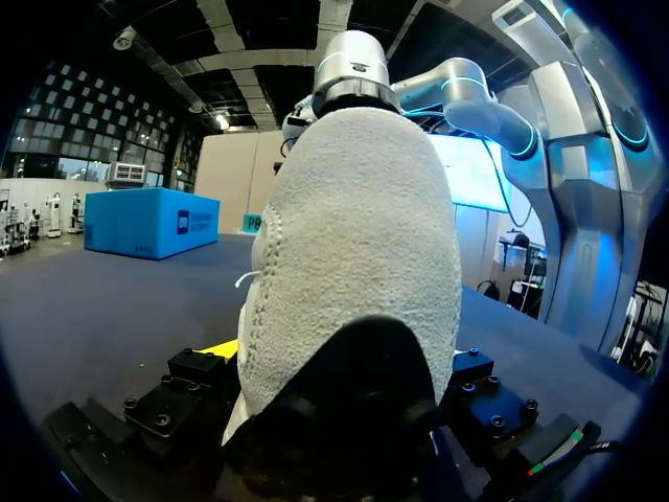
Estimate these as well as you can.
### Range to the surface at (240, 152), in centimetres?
222.8

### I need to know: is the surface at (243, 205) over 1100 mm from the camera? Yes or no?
yes

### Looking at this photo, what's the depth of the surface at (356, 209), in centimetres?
6.9

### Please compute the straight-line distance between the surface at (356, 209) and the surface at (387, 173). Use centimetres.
1.9

